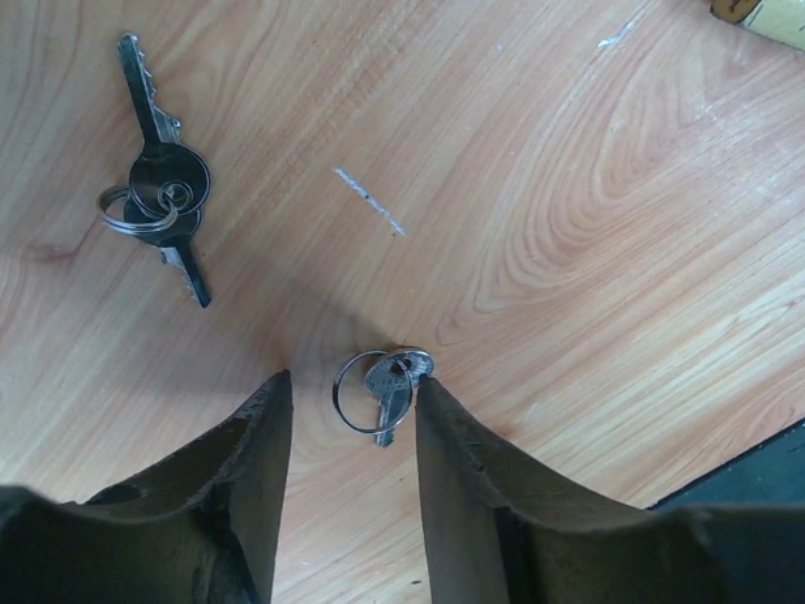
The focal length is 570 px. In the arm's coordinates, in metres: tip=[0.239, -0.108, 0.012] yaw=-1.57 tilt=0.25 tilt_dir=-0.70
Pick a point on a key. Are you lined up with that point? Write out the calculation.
Key: at (409, 359)
Spot straight below the gripper: (351, 368)
Error right in the image: about 0.016 m
Error up in the image: about 0.002 m
Image right, in the arm's axes = (cos(yaw), sin(yaw)) = (cos(-1.57), sin(-1.57)) = (0.001, -1.000)
Image up, in the arm's axes = (-sin(yaw), cos(yaw)) = (1.000, 0.001)
Move = error right * image right + error up * image up = 0.016 * (0.001, -1.000) + 0.002 * (1.000, 0.001) = (0.002, -0.016) m
Target = tip + move = (0.239, -0.108) + (0.002, -0.016) = (0.241, -0.124) m
Length of the move = sqrt(0.002^2 + (-0.016)^2) = 0.016 m
Lined up (within 0.02 m)? 0.016 < 0.02, so yes
